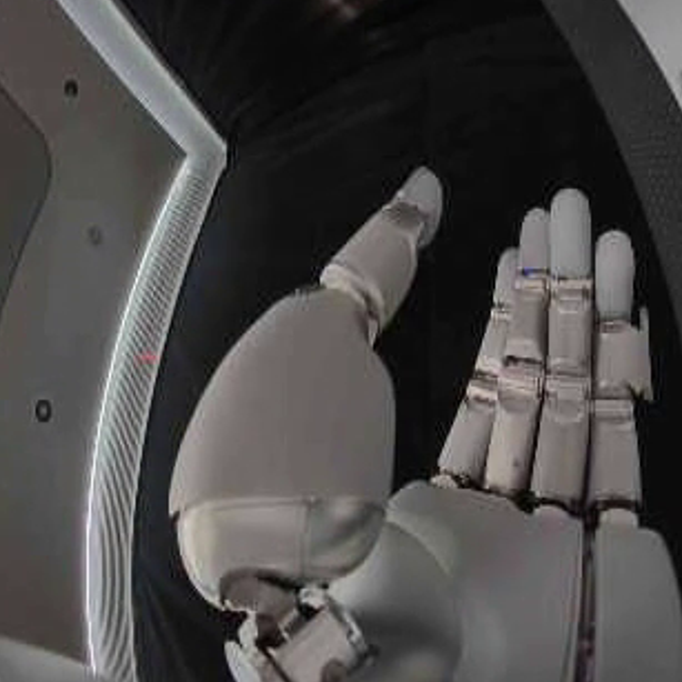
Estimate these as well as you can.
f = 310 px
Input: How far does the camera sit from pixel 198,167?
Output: Estimated at 5.3 feet.
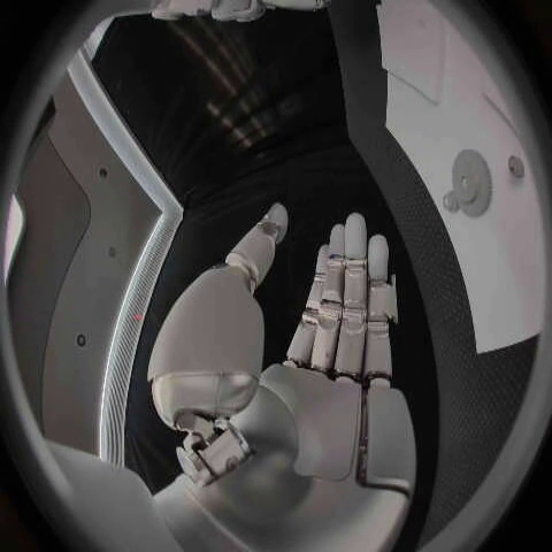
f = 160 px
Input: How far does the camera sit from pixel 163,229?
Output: Estimated at 4.6 feet.
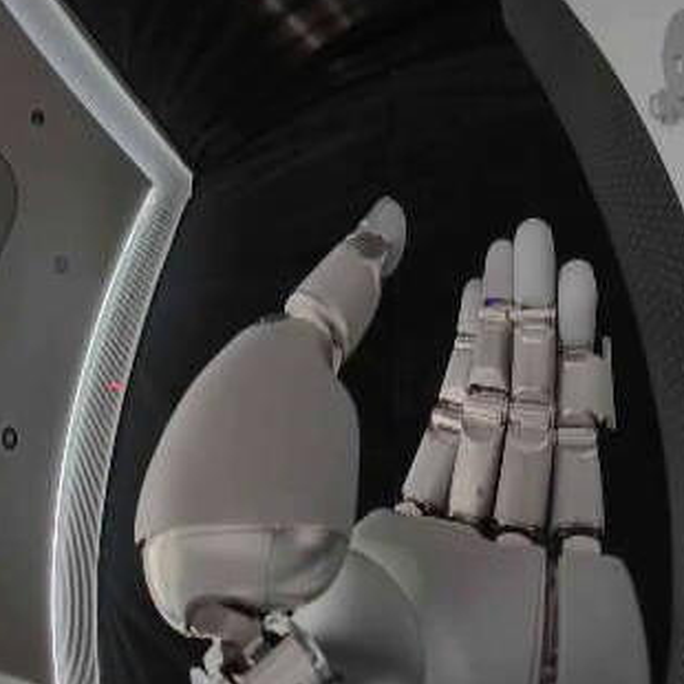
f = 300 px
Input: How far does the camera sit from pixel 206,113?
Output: Estimated at 4.6 feet.
